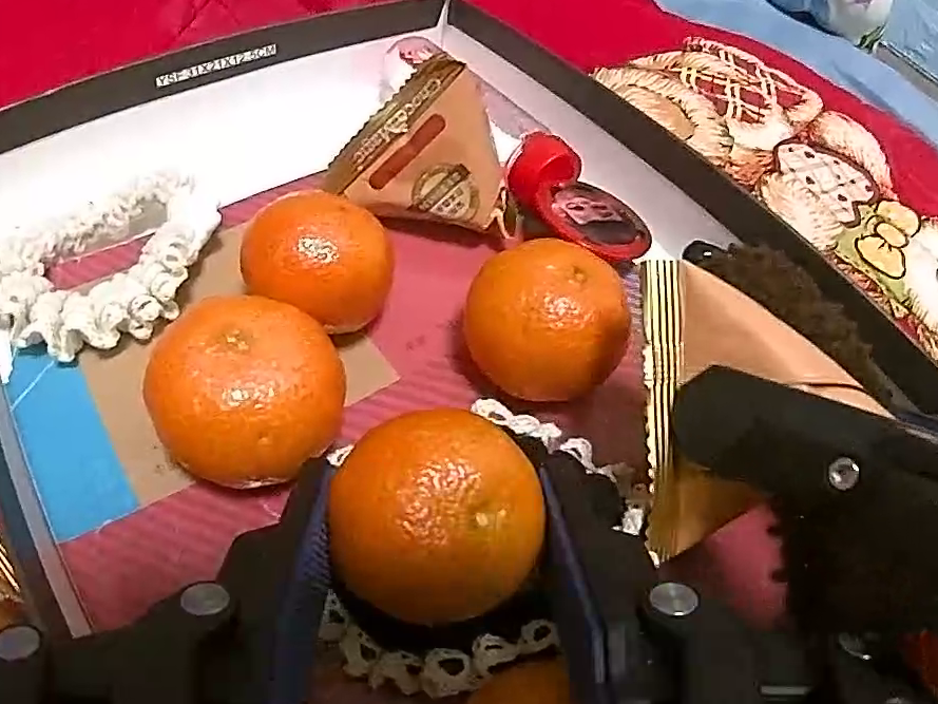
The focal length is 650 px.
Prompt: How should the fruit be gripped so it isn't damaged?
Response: Gently, without squeezing hard

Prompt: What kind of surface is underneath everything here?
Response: It is a red fabric with a printed cartoon-like design, next to some light blue cloth.

Prompt: Need the closer of the mandarin at pixel x=436, y=514 and the black-rimmed box at pixel x=212, y=73 to the camera.
Response: the mandarin

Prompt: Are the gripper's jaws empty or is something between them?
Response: A round orange fruit is between the jaws.

